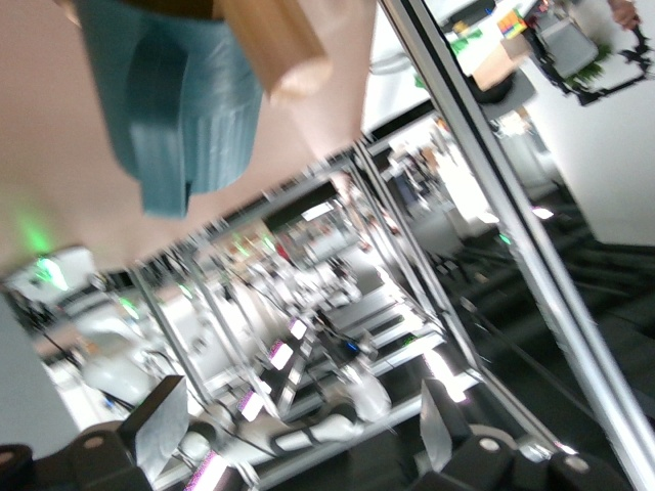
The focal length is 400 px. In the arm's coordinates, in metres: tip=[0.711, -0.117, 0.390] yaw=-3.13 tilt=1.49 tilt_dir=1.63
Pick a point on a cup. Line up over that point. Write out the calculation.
Cup: pixel (175, 102)
Where the gripper would land: (170, 166)
Offset right in the image ~ 0.018 m
Offset up in the image ~ 0.021 m
Image right, in the arm's axes = (cos(yaw), sin(yaw)) = (cos(-3.13), sin(-3.13)) = (-1.000, -0.012)
Image up, in the arm's axes = (-sin(yaw), cos(yaw)) = (0.012, -1.000)
Move = offset right * image right + offset up * image up = 0.018 * (-1.000, -0.012) + 0.021 * (0.012, -1.000) = (-0.018, -0.021) m
New position = tip + move = (0.711, -0.117) + (-0.018, -0.021) = (0.693, -0.138) m
Length of the move = sqrt((-0.018)**2 + (-0.021)**2) = 0.028 m
Lined up before moving (within 0.02 m)? 0.028 >= 0.02, so no
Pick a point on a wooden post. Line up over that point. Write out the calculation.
Wooden post: pixel (277, 46)
Where the gripper would land: (170, 166)
Offset right in the image ~ 0.058 m
Offset up in the image ~ 0.046 m
Image right, in the arm's axes = (cos(yaw), sin(yaw)) = (cos(-3.13), sin(-3.13)) = (-1.000, -0.012)
Image up, in the arm's axes = (-sin(yaw), cos(yaw)) = (0.012, -1.000)
Move = offset right * image right + offset up * image up = 0.058 * (-1.000, -0.012) + 0.046 * (0.012, -1.000) = (-0.057, -0.047) m
New position = tip + move = (0.711, -0.117) + (-0.057, -0.047) = (0.654, -0.164) m
Length of the move = sqrt((-0.057)**2 + (-0.047)**2) = 0.074 m
Lined up before moving (within 0.02 m)? 0.074 >= 0.02, so no
